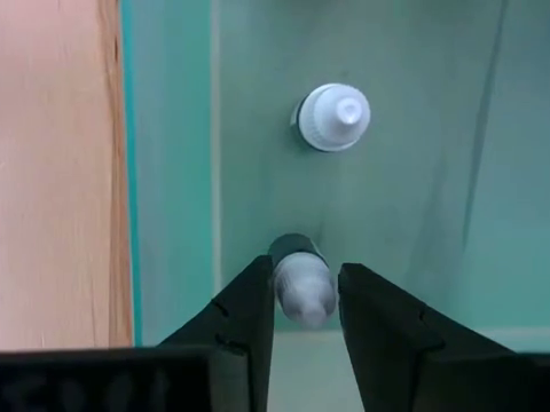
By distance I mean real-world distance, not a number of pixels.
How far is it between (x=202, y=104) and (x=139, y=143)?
0.026m

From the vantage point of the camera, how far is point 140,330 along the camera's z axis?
14.0 centimetres

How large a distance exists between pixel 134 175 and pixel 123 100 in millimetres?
26

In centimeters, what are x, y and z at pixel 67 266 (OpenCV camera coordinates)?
(-7.6, 2.2, 13.5)

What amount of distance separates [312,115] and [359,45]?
0.168 feet

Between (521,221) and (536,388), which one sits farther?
(521,221)

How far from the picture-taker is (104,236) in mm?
134

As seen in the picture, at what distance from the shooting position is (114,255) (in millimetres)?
135

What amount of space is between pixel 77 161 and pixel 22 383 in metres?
0.109

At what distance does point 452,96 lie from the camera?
0.130 metres

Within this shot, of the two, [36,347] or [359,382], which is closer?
[359,382]

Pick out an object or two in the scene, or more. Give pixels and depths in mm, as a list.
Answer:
- bottle caps (334, 117): 87 mm
- whitish-topped bottle (304, 284): 101 mm

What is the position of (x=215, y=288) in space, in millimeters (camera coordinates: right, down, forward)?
(-22, 31, 138)

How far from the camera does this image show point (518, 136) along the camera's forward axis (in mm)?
133

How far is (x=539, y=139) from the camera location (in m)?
0.134

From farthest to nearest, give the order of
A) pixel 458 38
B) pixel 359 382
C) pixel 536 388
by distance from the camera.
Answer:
pixel 458 38, pixel 359 382, pixel 536 388

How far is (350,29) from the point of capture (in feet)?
0.411

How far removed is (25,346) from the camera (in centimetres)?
13.9
